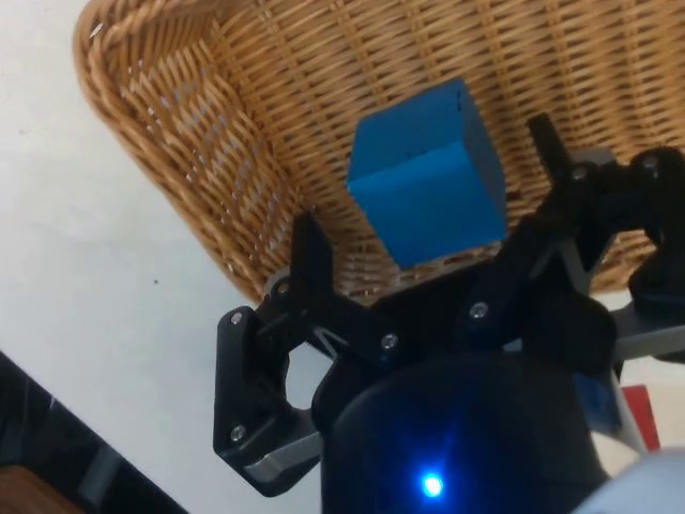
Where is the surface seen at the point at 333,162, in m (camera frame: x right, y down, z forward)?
(-0.005, -0.051, 0.311)

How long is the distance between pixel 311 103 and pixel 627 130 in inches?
5.38

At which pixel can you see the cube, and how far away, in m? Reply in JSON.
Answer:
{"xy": [430, 175], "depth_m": 0.246}

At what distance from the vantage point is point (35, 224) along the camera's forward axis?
38.8 centimetres

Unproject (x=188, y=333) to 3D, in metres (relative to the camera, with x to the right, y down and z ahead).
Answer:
(-0.104, 0.043, 0.436)

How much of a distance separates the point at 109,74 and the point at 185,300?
0.195 meters

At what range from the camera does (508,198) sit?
1.010ft

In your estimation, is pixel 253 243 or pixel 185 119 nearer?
pixel 185 119

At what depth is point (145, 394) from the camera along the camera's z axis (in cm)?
49.1

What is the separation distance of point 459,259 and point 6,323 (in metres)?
0.329

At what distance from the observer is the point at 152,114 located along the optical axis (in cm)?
26.4

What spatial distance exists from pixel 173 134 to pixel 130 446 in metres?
0.357

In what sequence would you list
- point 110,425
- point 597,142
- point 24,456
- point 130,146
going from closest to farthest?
1. point 130,146
2. point 597,142
3. point 110,425
4. point 24,456

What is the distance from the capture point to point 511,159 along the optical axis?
11.68 inches

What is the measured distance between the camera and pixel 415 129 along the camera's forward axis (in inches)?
10.13

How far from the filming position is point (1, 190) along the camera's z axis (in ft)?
1.227

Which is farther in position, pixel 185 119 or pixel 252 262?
pixel 252 262

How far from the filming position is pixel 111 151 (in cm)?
34.4
